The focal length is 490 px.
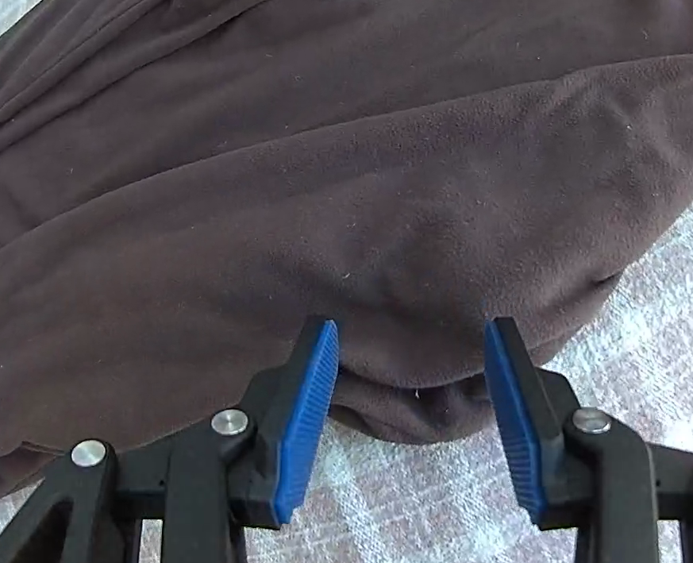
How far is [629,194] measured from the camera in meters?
0.17

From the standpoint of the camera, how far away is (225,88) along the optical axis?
21.2 cm

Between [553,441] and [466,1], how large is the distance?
0.20 m

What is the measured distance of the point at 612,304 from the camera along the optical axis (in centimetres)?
16.6

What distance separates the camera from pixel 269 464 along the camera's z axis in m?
0.08

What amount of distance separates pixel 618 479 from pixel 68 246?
0.23m

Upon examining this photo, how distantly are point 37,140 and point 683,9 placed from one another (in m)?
0.37

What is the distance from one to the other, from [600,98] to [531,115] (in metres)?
0.03

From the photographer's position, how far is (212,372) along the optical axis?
0.591 ft

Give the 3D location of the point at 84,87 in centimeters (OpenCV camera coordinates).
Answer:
(-15.5, -10.2, 23.6)

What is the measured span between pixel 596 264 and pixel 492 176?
53 mm

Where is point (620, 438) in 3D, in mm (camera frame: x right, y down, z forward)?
(46, 29, 72)

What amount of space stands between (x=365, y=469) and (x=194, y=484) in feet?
0.37

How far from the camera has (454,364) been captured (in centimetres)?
16.2

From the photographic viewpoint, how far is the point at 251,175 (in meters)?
0.19

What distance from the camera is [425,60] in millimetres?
195

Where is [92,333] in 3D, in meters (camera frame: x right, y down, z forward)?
(-0.112, 0.026, 0.194)

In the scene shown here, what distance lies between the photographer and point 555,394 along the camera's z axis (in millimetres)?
89
